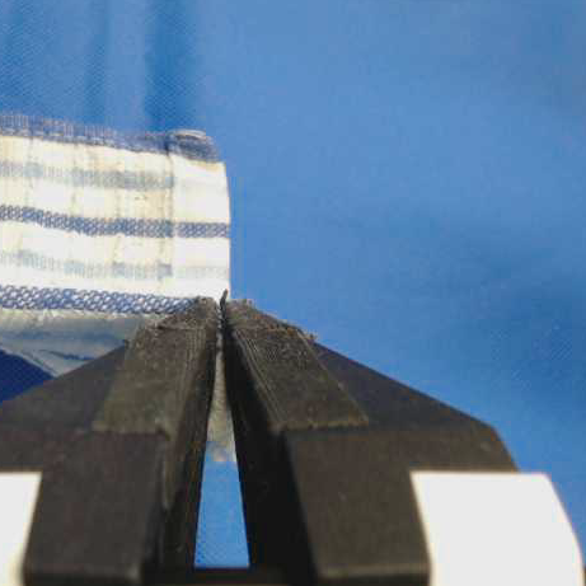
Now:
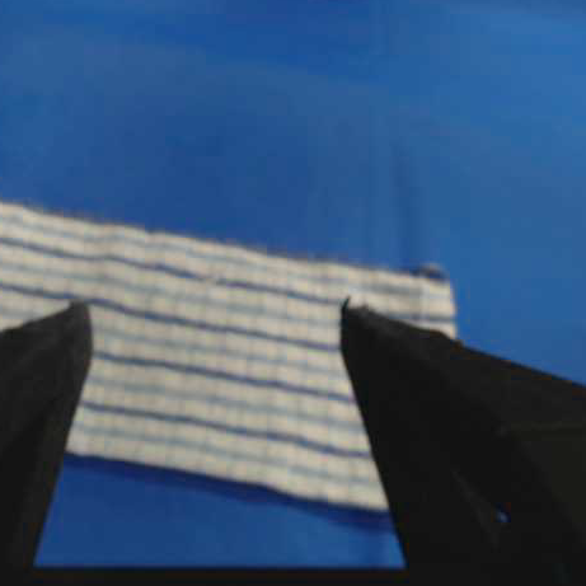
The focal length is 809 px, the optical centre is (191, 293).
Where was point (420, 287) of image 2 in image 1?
[173, 173]
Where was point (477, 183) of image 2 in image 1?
out of view
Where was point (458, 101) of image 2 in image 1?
out of view
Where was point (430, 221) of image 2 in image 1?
[209, 27]
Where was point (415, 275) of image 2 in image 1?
[165, 151]
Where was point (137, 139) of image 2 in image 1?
out of view
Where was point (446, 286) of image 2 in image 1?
[218, 170]
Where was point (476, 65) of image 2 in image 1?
out of view
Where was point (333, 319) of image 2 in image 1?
[18, 248]
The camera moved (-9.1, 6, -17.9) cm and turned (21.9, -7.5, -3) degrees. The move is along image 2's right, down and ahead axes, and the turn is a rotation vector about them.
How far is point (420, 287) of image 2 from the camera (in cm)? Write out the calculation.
Same point in image 1: (173, 173)
Lens distortion: small
With the camera's turn undone = (173, 173) rotated by (-21.9, 7.5, 3) degrees = (279, 489)
Shift in y = 489 - 287 = 202 px
Pixels from centre = 489 - 293 = 196 px
Depth = (focal length * move down - pixels from centre * move ahead) / shift = (809 * 6 - 196 * (-17.9)) / 202 = (4854 - (-3508.4)) / 202 = 8362.4 / 202 = 41.4 cm
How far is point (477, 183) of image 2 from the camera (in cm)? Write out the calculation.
Same point in image 1: out of view, so can't triangulate
Depth by eye: about 48.7 cm
